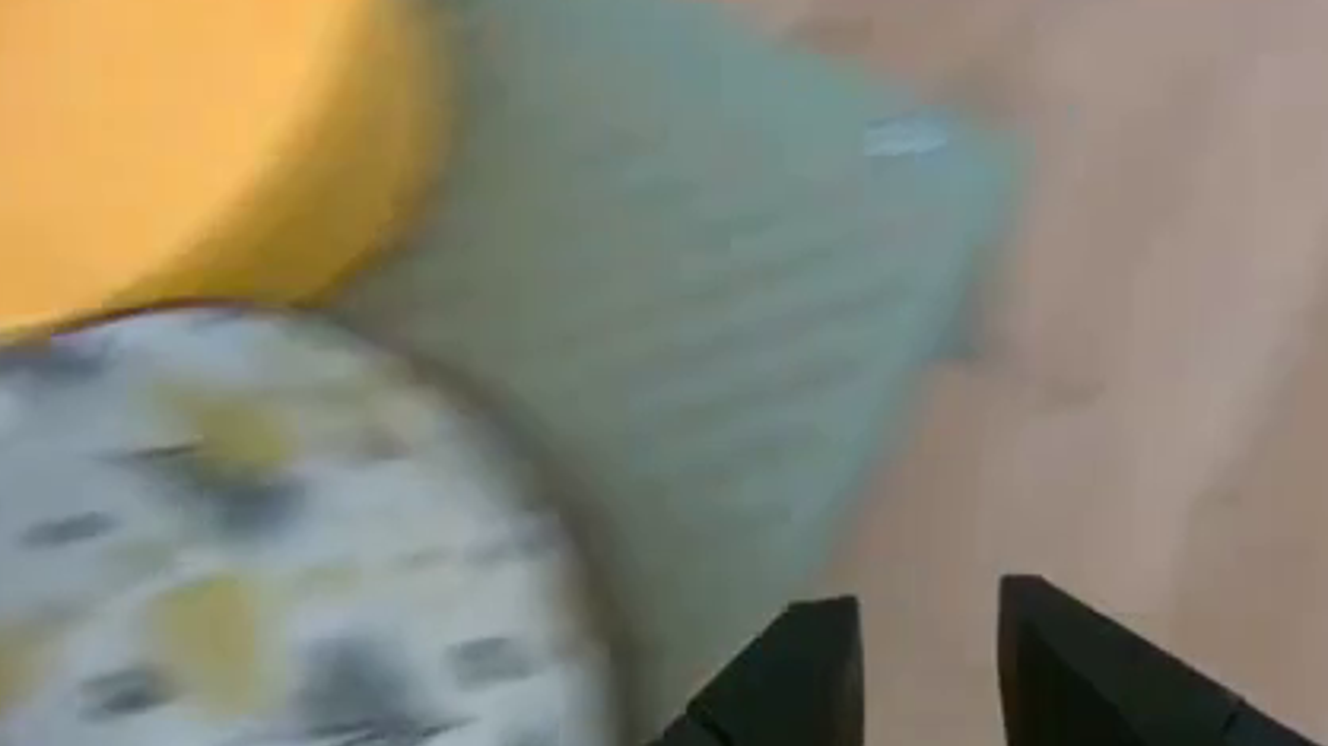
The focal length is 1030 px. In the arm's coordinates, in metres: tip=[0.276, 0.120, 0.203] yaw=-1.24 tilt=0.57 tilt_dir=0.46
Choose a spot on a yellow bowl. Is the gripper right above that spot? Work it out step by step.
Yellow bowl: pixel (84, 71)
Spot straight below the gripper: (916, 640)
Error right in the image ≈ -0.139 m
Error up in the image ≈ 0.093 m
Image right, in the arm's axes = (cos(yaw), sin(yaw)) = (cos(-1.24), sin(-1.24)) = (0.325, -0.946)
Image up, in the arm's axes = (-sin(yaw), cos(yaw)) = (0.946, 0.325)
Move = error right · image right + error up · image up = -0.139 · (0.325, -0.946) + 0.093 · (0.946, 0.325) = (0.043, 0.162) m
Goal = tip + move = (0.276, 0.120) + (0.043, 0.162) = (0.319, 0.282) m
Length of the move = √(0.043² + 0.162²) = 0.168 m
Lined up (within 0.02 m)? 0.168 ≥ 0.02, so no
